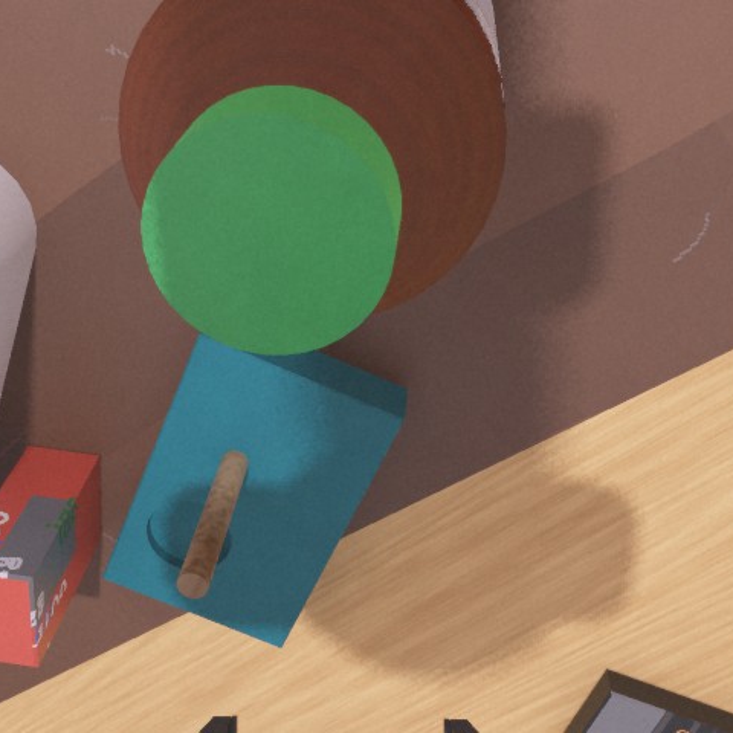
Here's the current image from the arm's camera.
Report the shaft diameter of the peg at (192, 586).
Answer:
0.3 inches
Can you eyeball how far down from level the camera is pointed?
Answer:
61°
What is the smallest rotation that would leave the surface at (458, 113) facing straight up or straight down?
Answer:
57°
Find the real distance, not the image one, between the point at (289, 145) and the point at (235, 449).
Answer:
6.3 inches
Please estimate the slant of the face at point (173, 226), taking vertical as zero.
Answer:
90°
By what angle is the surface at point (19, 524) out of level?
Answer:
90°
